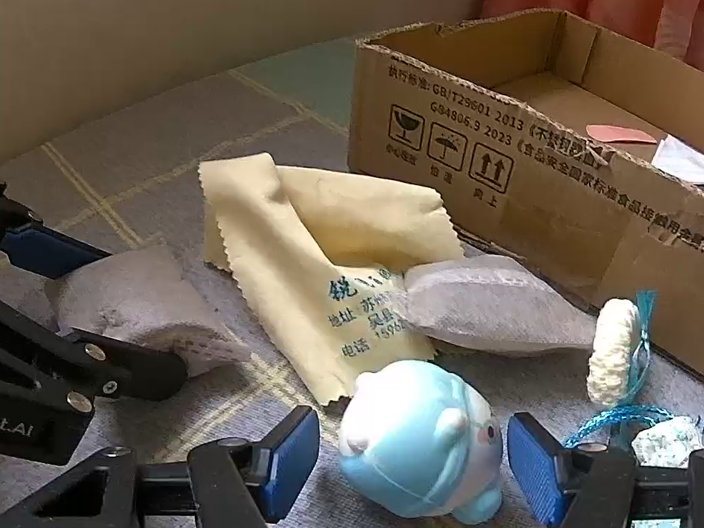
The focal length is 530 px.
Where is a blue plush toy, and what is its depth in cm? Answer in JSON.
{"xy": [418, 444], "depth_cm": 12.7}
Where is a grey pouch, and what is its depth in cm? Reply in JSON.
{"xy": [482, 301], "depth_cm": 19.2}
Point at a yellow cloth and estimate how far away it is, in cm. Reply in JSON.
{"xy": [315, 247], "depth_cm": 19.2}
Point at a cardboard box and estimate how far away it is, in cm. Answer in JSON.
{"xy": [482, 111], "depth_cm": 21.7}
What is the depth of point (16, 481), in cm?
13.7
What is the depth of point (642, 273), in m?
0.211
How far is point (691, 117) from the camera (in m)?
0.369
